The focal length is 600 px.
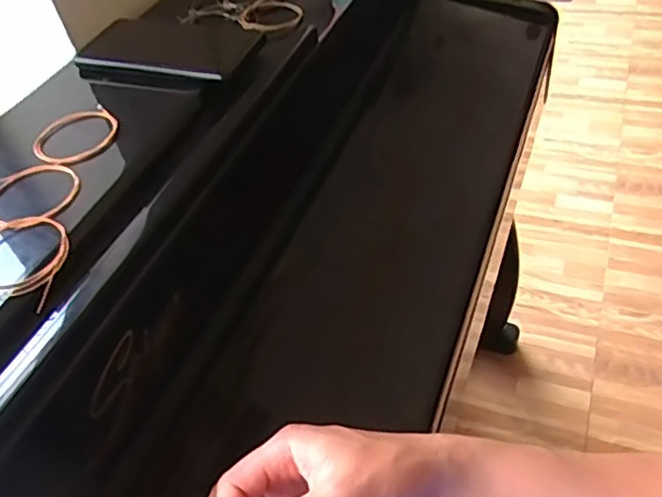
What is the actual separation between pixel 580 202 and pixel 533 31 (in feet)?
2.995

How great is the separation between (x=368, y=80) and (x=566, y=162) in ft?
3.100

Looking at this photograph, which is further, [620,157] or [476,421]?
[620,157]

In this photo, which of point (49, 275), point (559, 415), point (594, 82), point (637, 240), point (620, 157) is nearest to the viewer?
point (49, 275)

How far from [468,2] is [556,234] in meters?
0.891

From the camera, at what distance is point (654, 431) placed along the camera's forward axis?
1172mm

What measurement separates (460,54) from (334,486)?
2.451ft

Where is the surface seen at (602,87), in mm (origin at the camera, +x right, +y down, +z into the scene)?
(852, -505, 1897)

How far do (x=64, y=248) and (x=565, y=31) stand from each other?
2.197m

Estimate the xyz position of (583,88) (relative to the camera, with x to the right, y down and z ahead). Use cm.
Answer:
(79.9, -50.5, 190.7)

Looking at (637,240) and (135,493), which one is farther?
(135,493)

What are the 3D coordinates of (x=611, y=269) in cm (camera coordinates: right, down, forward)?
(67.5, 5.0, 145.2)

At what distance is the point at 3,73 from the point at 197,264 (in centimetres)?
77.3

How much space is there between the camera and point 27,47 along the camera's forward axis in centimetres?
69.3

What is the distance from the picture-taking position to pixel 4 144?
76.2cm

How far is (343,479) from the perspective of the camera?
311 millimetres

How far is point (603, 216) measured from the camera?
156.3 centimetres

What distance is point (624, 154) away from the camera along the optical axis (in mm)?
1713

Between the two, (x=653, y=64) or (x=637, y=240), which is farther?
(x=653, y=64)

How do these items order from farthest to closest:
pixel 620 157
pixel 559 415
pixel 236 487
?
pixel 620 157, pixel 559 415, pixel 236 487

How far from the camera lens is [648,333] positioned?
4.346 feet

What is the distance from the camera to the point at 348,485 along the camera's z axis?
12.13 inches

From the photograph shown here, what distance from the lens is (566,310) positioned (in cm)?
139.7
